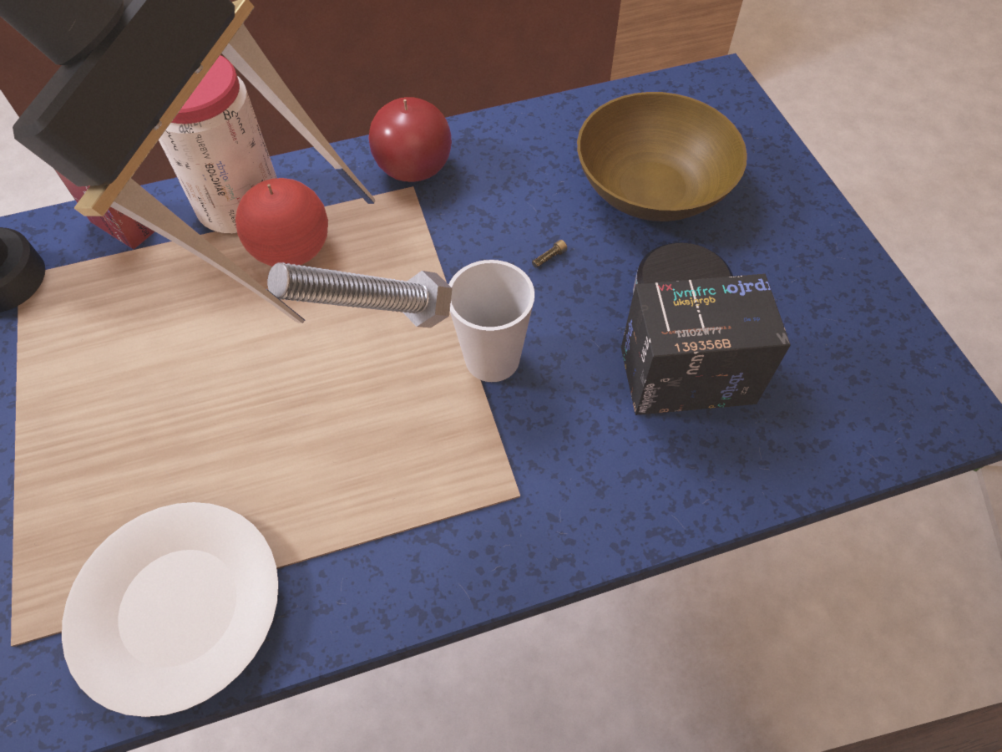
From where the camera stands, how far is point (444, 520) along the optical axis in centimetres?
58.9

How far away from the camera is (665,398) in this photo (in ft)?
2.015

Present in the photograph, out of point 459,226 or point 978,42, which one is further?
point 978,42

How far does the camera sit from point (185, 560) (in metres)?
0.567

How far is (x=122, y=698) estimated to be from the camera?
0.508 meters

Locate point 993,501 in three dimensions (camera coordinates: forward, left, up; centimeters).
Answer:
(155.6, -100.3, -25.6)

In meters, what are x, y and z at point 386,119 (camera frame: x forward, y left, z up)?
(0.717, 0.108, 0.240)

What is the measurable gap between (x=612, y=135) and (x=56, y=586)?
0.630 metres

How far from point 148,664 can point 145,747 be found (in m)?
1.012

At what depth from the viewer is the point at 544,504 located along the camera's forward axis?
0.595 metres

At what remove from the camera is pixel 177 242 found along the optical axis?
1.201ft

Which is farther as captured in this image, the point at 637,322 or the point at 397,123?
the point at 397,123

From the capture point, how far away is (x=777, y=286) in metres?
0.704

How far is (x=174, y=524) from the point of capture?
1.879 ft

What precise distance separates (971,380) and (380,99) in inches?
35.09

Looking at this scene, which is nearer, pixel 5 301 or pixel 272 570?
pixel 272 570

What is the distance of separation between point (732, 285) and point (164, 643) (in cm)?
49.2
